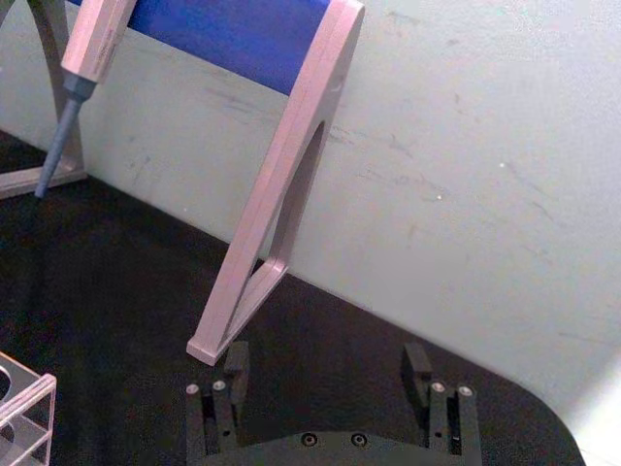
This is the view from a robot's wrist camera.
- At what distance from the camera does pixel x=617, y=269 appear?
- 0.365 metres.
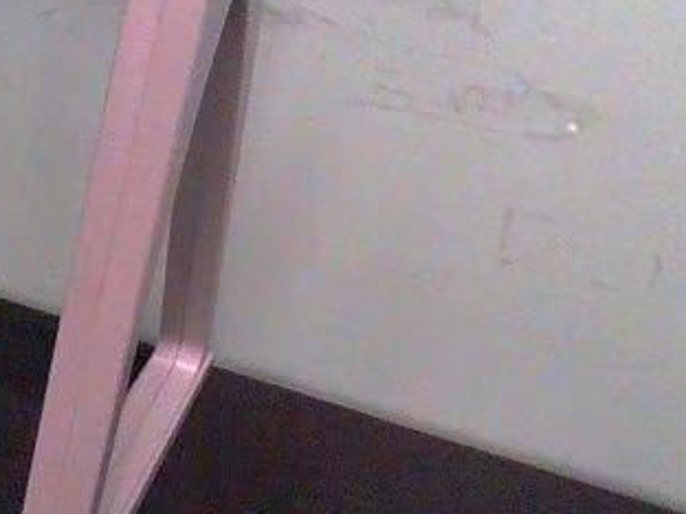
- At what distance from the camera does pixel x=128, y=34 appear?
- 0.215 metres.
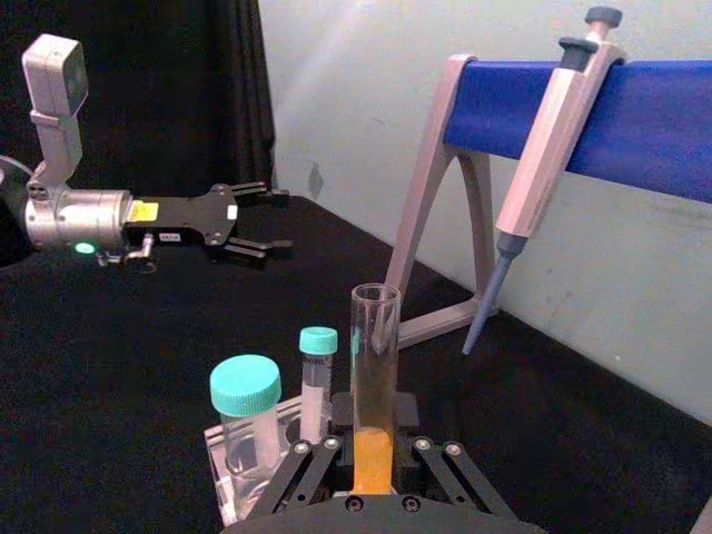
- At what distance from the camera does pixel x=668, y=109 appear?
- 0.232 metres.
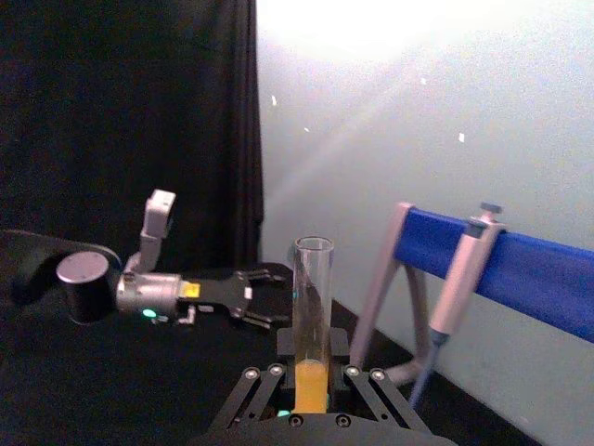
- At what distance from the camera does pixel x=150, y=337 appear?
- 0.629 metres.
